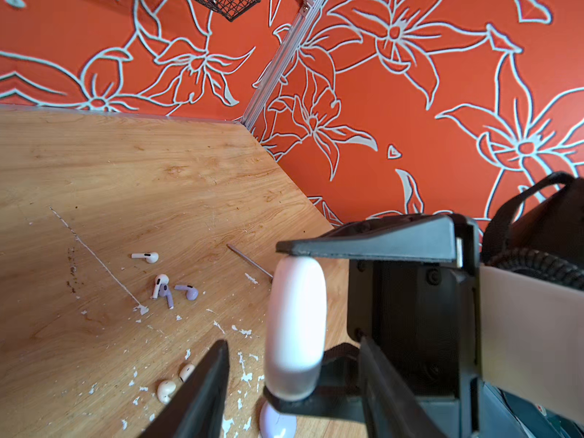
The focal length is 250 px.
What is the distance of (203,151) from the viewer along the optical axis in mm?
597

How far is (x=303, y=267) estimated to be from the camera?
0.093m

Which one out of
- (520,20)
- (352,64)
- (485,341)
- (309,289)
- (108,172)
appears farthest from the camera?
(352,64)

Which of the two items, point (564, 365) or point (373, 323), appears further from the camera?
point (373, 323)

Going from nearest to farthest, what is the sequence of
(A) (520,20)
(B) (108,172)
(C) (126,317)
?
(C) (126,317)
(B) (108,172)
(A) (520,20)

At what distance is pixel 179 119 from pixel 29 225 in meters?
0.421

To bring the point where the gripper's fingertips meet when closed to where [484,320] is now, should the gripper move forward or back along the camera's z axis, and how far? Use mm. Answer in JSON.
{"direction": "forward", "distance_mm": 26}

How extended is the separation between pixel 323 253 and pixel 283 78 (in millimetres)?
826

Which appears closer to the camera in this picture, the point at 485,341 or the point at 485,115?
the point at 485,341

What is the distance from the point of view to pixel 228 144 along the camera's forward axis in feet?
2.264

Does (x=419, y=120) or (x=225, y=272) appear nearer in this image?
(x=225, y=272)

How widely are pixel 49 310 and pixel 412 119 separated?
77.6cm

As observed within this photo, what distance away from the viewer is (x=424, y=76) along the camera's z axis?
61.3cm

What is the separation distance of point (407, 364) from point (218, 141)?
2.139ft

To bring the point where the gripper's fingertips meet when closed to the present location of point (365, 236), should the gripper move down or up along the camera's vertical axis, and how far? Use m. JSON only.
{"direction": "up", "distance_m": 0.041}

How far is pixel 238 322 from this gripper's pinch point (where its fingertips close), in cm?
31.1

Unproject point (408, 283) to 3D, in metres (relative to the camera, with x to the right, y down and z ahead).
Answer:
(0.065, 0.033, 0.137)

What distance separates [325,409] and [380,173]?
707 mm

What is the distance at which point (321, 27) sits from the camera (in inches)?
27.49

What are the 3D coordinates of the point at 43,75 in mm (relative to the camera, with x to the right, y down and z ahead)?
(-410, -221, 397)

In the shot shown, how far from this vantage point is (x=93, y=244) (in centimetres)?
32.5

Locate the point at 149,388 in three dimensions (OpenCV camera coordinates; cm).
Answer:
(-15.5, 17.2, 27.2)

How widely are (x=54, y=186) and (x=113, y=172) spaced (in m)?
0.083

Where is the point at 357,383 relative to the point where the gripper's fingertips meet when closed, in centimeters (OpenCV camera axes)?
(3.5, 3.3, 3.7)

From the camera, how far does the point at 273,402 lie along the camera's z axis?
0.305ft

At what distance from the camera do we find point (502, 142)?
57.5 cm

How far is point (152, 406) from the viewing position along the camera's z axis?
26.5 cm
